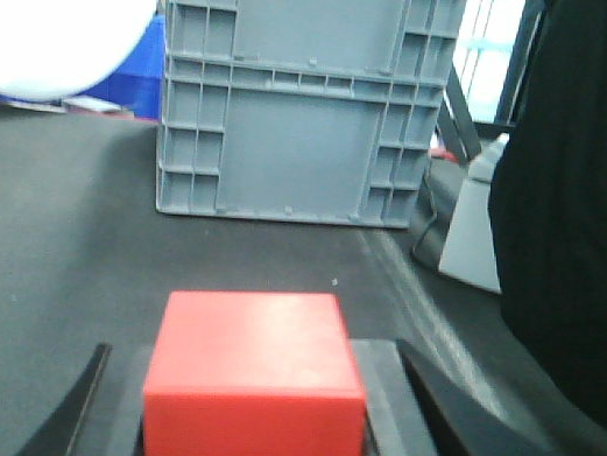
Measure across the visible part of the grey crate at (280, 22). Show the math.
Actual size ≈ 39.0 cm
Opposite edges: (169, 22), (460, 22)
Apparent size = 460 − 169 = 291 px
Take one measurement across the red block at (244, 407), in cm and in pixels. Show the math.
Actual size ≈ 3.3 cm
Opposite edges: (145, 407), (364, 407)
Apparent size = 364 − 145 = 219 px
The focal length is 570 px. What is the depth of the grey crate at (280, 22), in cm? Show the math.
Distance from the camera = focal length × actual size / apparent size = 570 × 39.0 / 291 = 76.4 cm
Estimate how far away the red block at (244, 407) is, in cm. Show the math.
Distance from the camera = focal length × actual size / apparent size = 570 × 3.3 / 219 = 8.6 cm
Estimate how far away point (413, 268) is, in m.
0.777
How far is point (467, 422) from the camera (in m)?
0.086
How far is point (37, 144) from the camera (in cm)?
110.0
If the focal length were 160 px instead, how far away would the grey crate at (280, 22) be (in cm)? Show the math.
Distance from the camera = focal length × actual size / apparent size = 160 × 39.0 / 291 = 21.4 cm
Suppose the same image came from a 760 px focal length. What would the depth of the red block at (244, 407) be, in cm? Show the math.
Distance from the camera = focal length × actual size / apparent size = 760 × 3.3 / 219 = 11.5 cm
